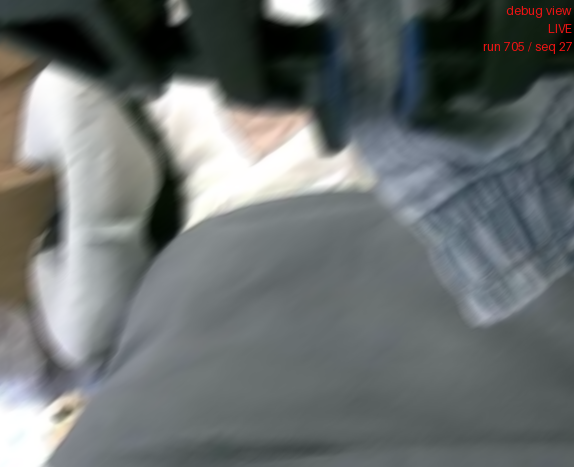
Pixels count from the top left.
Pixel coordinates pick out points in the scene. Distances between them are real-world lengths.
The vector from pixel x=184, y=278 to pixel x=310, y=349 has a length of 6 inches.
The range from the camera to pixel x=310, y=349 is 12 inches.
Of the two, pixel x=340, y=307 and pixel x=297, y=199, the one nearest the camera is pixel x=340, y=307.
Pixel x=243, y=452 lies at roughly 11 inches from the camera.
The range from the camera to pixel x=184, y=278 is 17 inches.
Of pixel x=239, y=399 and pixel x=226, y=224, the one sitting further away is pixel x=226, y=224.
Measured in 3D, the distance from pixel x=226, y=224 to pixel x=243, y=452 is 8 inches.
